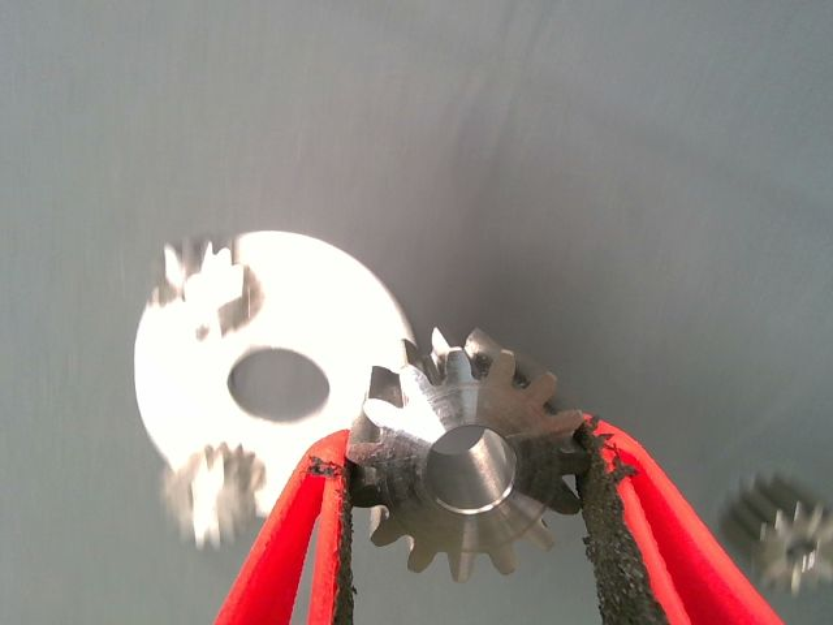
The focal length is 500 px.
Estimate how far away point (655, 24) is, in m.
0.214
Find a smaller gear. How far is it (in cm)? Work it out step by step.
Position in the image: (210, 495)
Endpoints: (193, 455), (241, 528)
Apparent span = sqrt((241 - 193)**2 + (528 - 455)**2) = 87 px
True span ~ 4.0 cm
Depth = focal length * true span / apparent span = 500 * 4.0 / 87 = 23.0 cm
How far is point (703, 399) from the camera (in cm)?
25.5
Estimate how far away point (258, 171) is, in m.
0.215
